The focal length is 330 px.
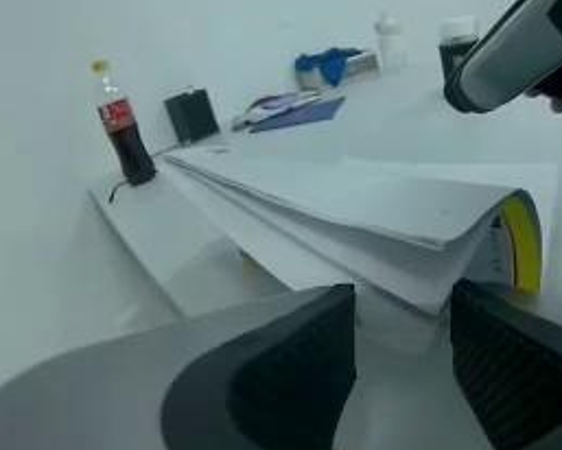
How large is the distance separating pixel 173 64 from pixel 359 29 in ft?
2.578

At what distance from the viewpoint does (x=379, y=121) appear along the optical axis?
0.569 meters

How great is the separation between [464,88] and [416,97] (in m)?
0.600

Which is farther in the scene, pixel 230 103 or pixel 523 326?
pixel 230 103

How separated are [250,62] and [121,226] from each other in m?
0.667

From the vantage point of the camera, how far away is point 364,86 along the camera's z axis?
852 millimetres

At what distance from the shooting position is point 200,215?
1.558ft

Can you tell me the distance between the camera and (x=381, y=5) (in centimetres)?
121.0

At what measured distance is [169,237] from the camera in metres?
0.452

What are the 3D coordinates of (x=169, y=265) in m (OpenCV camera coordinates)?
(-0.123, 0.046, 0.392)

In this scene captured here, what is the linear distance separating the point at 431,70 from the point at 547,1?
2.888ft

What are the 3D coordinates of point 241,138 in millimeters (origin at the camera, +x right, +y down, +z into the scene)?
(-93, -189, 753)

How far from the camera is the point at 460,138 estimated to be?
0.403 metres

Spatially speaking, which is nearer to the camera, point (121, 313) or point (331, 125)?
point (331, 125)

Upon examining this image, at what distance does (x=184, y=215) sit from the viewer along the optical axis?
1.616 ft

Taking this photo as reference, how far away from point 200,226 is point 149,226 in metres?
0.099

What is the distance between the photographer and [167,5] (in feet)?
2.551

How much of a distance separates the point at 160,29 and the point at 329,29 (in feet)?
2.047

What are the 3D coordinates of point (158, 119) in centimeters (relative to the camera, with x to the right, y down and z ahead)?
(-33.2, -26.0, 86.8)

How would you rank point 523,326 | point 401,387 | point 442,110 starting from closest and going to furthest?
1. point 523,326
2. point 401,387
3. point 442,110

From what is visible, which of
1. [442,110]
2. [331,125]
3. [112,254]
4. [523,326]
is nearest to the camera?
[523,326]

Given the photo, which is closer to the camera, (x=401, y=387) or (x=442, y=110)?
(x=401, y=387)

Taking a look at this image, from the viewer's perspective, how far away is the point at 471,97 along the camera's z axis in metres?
0.116
